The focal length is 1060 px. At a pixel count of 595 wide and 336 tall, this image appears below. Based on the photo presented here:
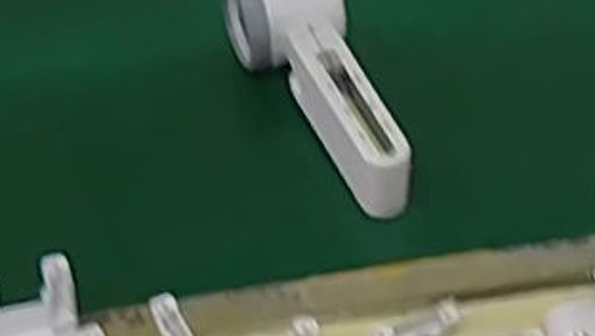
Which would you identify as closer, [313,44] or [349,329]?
[349,329]

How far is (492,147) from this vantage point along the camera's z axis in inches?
24.98

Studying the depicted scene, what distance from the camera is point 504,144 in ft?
2.087

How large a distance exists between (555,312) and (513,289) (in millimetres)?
27

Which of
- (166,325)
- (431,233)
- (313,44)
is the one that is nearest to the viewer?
(166,325)

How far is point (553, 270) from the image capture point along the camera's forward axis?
453mm

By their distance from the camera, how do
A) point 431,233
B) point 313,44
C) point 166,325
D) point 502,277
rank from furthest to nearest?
point 431,233, point 313,44, point 502,277, point 166,325

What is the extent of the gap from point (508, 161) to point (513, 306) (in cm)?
20.7

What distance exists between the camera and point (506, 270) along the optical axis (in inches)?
18.15

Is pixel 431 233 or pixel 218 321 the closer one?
pixel 218 321

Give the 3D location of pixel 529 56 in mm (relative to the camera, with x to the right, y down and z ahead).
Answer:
(146, -70, 661)

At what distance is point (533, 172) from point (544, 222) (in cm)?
3.1

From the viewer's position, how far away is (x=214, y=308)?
453mm

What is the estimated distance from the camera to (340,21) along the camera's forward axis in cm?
54.4

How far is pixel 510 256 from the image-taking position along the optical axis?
0.470 meters

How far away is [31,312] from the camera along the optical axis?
42.9 centimetres

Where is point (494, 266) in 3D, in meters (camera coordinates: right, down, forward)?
(0.087, 0.043, 0.466)

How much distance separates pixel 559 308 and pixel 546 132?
236mm

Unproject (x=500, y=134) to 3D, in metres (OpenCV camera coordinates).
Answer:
(0.123, -0.020, 0.636)

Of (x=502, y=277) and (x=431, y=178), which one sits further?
(x=431, y=178)

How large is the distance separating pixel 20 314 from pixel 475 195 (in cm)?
29.6

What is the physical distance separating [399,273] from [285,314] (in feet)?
0.186

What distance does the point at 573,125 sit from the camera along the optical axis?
0.655 meters
